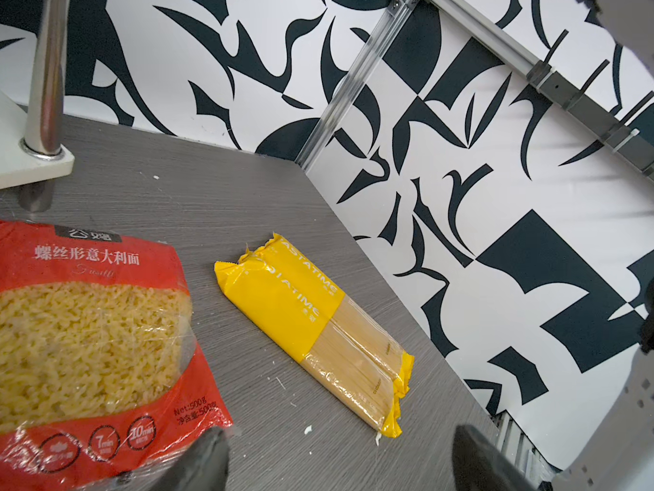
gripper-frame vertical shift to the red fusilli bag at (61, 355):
down by 0.072 metres
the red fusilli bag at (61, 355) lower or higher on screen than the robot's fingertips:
higher
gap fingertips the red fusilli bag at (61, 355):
0.242 metres
